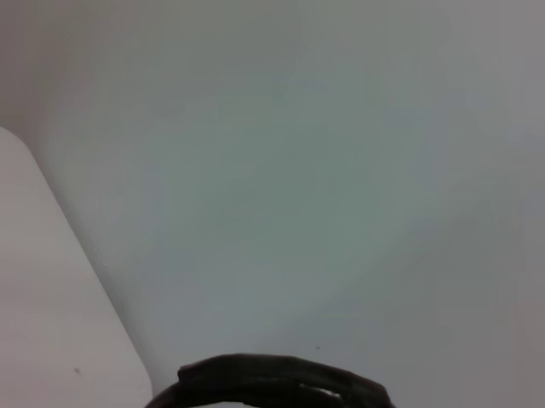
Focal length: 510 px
- Find the depth of the spot at pixel (267,218). [centimeters] Return JSON.
- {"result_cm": 51.7}
- Find the depth of the spot at pixel (358,141). [centimeters] Return JSON.
- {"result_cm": 49.6}
- Find the depth of the spot at pixel (431,209). [centimeters] Return JSON.
- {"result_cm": 45.2}
- Find the depth of the spot at pixel (421,233). [centimeters] Return JSON.
- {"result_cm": 45.1}
- Find the depth of the spot at pixel (285,307). [centimeters] Return JSON.
- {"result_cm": 48.6}
- Find the depth of the spot at pixel (365,130). [centimeters] Return JSON.
- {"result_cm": 49.6}
- How far is the spot at pixel (285,307) to the spot at pixel (358,141)? [centimeters] Return JSON.
- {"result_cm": 17.3}
